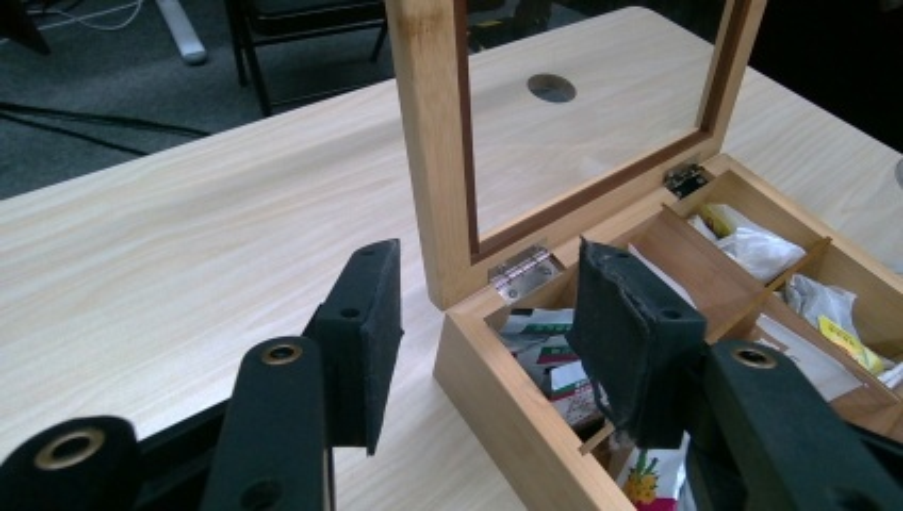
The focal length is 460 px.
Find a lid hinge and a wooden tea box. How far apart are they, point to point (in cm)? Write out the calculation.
Lid hinge: at (531, 269), depth ≈ 23.0 cm
Wooden tea box: at (552, 141), depth ≈ 21.8 cm
Offset across the image ≈ 6.1 cm
Depth offset = 23.0 - 21.8 = 1.2 cm
Distance = sqrt(offset across the image^2 + depth offset^2) = sqrt(6.1^2 + 1.2^2) = 6.2 cm
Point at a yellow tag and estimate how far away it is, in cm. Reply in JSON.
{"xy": [838, 335], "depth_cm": 24.2}
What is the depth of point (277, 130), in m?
0.381
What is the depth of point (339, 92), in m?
1.400
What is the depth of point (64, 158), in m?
1.153
